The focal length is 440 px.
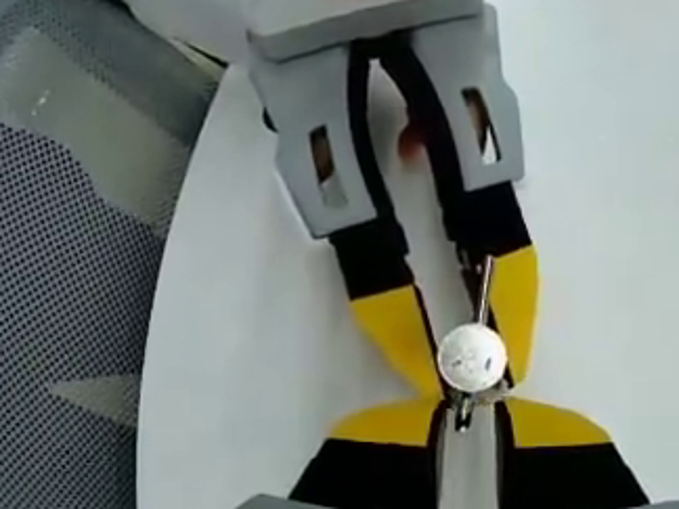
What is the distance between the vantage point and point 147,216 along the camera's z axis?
25.6 cm

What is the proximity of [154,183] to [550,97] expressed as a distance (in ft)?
0.783

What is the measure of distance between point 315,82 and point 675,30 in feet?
0.835

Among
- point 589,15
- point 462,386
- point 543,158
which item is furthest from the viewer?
point 589,15

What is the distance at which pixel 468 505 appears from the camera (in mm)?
152

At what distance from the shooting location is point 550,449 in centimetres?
7.9

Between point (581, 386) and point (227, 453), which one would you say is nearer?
point (581, 386)

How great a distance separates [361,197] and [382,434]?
0.074 m

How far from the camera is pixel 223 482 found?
7.11 inches

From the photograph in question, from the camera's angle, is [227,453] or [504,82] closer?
[504,82]

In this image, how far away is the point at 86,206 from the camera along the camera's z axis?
0.742ft

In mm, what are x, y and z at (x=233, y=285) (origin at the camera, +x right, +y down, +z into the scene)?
(-53, 16, 214)

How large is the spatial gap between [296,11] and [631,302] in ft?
0.567

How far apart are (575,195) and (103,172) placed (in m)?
0.258

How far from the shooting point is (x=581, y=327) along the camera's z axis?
16.4 cm

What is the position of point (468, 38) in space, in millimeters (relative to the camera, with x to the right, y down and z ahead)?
(39, -70, 127)

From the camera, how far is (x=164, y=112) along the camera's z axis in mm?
257

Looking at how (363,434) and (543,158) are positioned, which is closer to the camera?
(363,434)

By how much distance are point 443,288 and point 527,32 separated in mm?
170

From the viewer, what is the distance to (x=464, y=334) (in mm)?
117

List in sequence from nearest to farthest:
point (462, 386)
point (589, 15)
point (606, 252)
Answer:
point (462, 386) < point (606, 252) < point (589, 15)

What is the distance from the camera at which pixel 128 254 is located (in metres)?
0.248

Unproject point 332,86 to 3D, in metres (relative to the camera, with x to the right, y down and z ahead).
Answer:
(-0.004, -0.053, 0.135)
